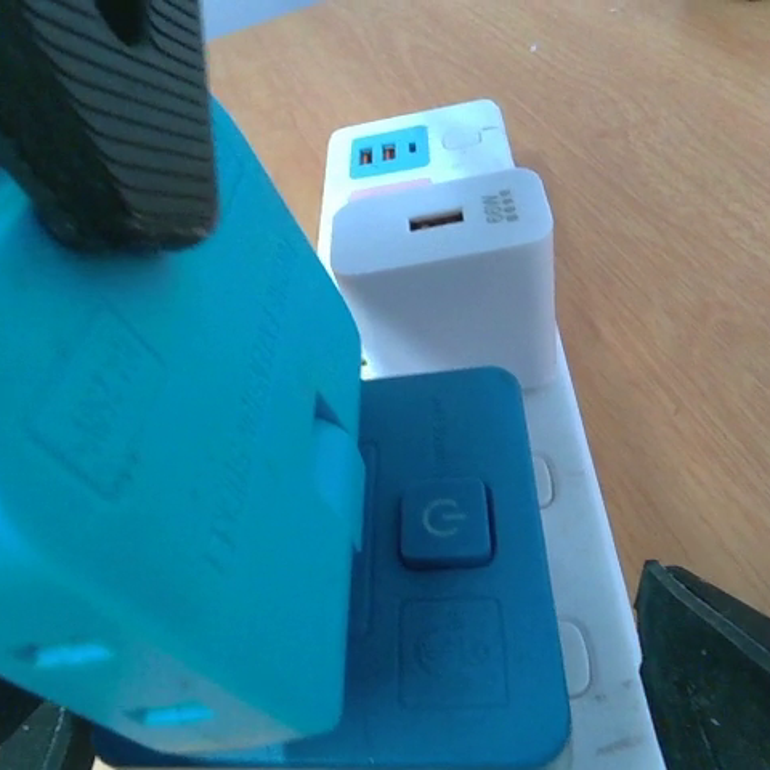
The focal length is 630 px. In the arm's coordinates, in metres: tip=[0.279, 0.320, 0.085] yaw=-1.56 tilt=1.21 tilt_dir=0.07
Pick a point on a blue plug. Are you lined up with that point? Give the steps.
Blue plug: at (106, 451)
Spot straight below the gripper: (376, 603)
Gap right in the image ≈ -0.008 m
Gap up in the image ≈ -0.015 m (as if seen from straight overhead; perspective puts the point's pixel above the landing spot)
Image right, in the arm's axes = (cos(yaw), sin(yaw)) = (cos(-1.56), sin(-1.56)) = (0.011, -1.000)
Image up, in the arm's axes = (-sin(yaw), cos(yaw)) = (1.000, 0.011)
Move = gap right * image right + gap up * image up = -0.008 * (0.011, -1.000) + (-0.015) * (1.000, 0.011) = (-0.015, 0.008) m
Goal = tip + move = (0.279, 0.320) + (-0.015, 0.008) = (0.264, 0.328) m
Distance to move = sqrt((-0.015)^2 + 0.008^2) = 0.017 m
Lined up (within 0.02 m)? 0.017 < 0.02, so yes
